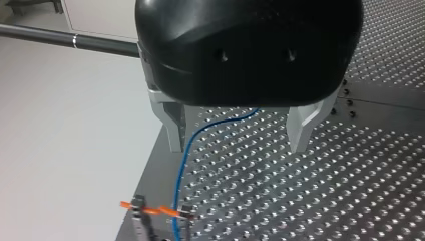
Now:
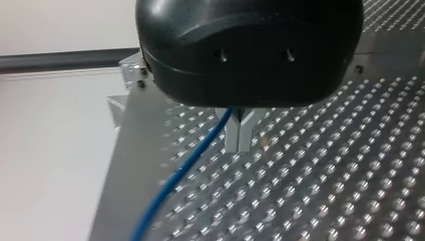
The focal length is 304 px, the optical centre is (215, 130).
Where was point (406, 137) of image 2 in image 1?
[361, 176]
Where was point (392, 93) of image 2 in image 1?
[369, 140]
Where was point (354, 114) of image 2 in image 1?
[332, 150]
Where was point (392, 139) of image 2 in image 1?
[351, 175]
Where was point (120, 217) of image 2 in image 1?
[154, 180]
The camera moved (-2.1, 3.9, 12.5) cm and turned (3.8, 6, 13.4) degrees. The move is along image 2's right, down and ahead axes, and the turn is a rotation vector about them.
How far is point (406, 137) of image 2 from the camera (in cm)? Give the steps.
In image 1: (361, 176)
Lens distortion: small
Without the rotation = (361, 176) rotated by (-3.8, -6, -13.4) degrees = (333, 164)
Shift in x = 333 − 406 = -73 px
Pixels from centre = 333 − 215 = 118 px
Depth = (focal length × move right − pixels from centre × move ahead) / shift = (304 × (-2.1) − 118 × 12.5) / (-73) = (-638.4 − 1475) / (-73) = -2113.4 / (-73) = 29.0 cm
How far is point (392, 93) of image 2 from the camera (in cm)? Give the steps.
In image 1: (369, 140)
Lens distortion: small
Without the rotation = (369, 140) rotated by (-3.8, -6, -13.4) degrees = (332, 128)
Shift in x = 332 − 392 = -60 px
Pixels from centre = 332 − 215 = 117 px
Depth = (focal length × move right − pixels from centre × move ahead) / shift = (304 × (-2.1) − 117 × 12.5) / (-60) = (-638.4 − 1462.5) / (-60) = -2100.9 / (-60) = 35.0 cm
